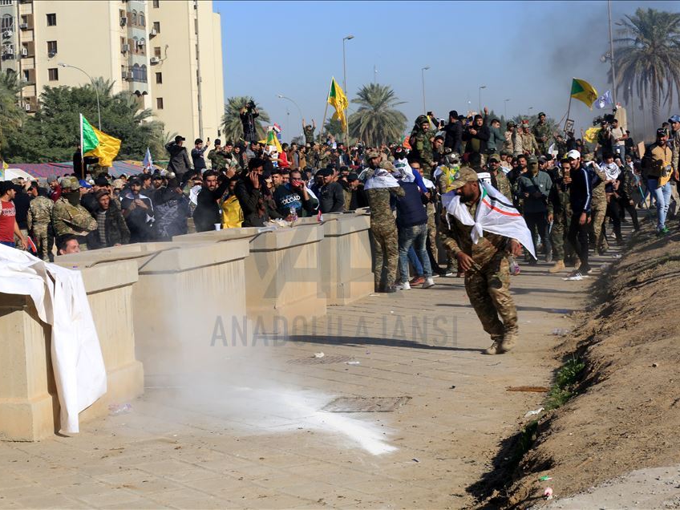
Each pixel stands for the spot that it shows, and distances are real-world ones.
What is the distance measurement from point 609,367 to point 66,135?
67220 millimetres

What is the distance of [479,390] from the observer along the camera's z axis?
8.68 metres

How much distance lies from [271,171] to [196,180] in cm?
145

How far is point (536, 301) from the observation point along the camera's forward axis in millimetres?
14536

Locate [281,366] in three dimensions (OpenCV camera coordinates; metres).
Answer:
(-0.62, 1.17, 9.98)

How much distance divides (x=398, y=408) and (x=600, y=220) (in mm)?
10605

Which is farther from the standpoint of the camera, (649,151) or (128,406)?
(649,151)

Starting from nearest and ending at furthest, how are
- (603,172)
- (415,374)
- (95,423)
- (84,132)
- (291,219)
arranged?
(95,423) → (415,374) → (291,219) → (603,172) → (84,132)

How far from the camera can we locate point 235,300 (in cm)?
1094

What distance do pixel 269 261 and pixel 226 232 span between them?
2.08 ft

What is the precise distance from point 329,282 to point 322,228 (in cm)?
93

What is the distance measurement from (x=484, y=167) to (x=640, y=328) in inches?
419

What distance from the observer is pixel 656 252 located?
16.4 m

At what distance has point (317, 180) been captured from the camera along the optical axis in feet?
65.6

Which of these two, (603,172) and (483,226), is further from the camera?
(603,172)

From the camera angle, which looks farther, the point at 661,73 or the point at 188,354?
the point at 661,73

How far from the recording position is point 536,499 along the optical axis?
17.1 ft

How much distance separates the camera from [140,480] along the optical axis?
5914 mm

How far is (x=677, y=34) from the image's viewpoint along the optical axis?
207 ft

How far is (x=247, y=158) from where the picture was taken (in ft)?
70.1

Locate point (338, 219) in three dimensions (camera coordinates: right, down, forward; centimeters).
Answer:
(-2, -57, 1518)

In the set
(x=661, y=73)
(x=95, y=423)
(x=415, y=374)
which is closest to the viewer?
(x=95, y=423)

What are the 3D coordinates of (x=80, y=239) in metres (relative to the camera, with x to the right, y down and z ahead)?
(-4.34, -0.26, 15.96)
